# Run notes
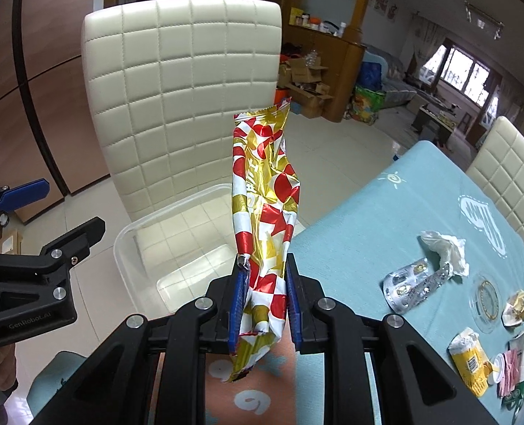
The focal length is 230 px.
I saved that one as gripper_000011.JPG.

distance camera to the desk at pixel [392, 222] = 225 mm.
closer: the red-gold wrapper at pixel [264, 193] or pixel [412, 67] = The red-gold wrapper at pixel [264, 193].
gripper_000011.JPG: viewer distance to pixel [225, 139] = 495 mm.
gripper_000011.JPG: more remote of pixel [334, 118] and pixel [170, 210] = Pixel [334, 118].
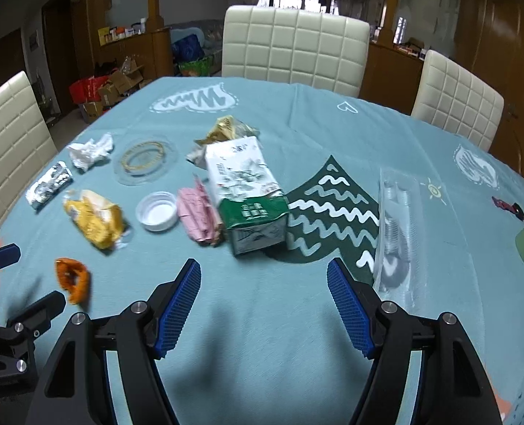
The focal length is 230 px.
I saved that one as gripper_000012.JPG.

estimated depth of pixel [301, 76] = 531 mm.
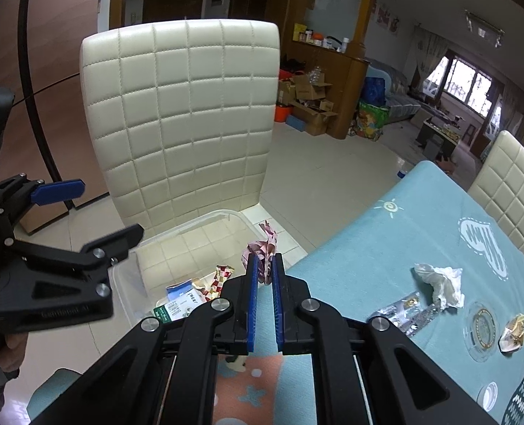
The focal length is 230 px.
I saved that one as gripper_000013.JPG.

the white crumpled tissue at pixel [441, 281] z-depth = 166 mm.
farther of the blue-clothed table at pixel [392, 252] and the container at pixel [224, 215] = The container.
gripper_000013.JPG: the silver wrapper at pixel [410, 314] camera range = 171 mm.
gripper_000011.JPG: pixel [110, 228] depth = 991 mm.
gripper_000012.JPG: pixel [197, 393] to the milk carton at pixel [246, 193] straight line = 151 mm.
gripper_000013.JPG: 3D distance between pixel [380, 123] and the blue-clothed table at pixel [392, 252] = 2523 mm.
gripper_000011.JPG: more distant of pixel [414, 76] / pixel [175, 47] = Pixel [414, 76].
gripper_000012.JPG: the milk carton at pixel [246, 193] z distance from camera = 174 mm.
